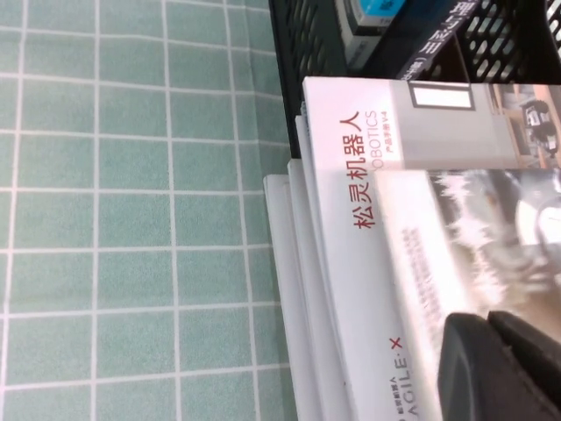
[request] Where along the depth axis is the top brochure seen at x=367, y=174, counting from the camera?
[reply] Somewhere near 11.6 in.
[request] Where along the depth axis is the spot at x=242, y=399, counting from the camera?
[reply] Somewhere near 13.3 in.
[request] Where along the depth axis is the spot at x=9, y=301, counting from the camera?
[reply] Somewhere near 12.7 in.
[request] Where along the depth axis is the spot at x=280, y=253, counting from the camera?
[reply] Somewhere near 14.3 in.
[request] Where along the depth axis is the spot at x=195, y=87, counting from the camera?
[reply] Somewhere near 16.4 in.
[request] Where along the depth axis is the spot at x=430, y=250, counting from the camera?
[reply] Somewhere near 10.7 in.
